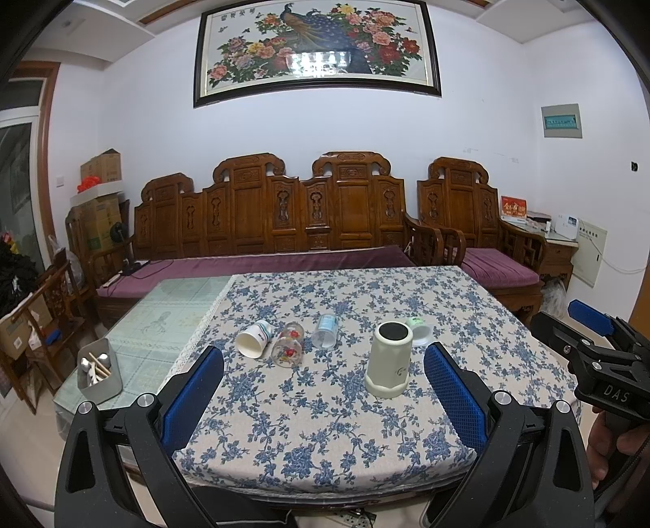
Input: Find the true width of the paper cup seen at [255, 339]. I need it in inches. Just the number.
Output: 3
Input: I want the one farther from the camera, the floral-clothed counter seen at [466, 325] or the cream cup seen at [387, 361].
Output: floral-clothed counter
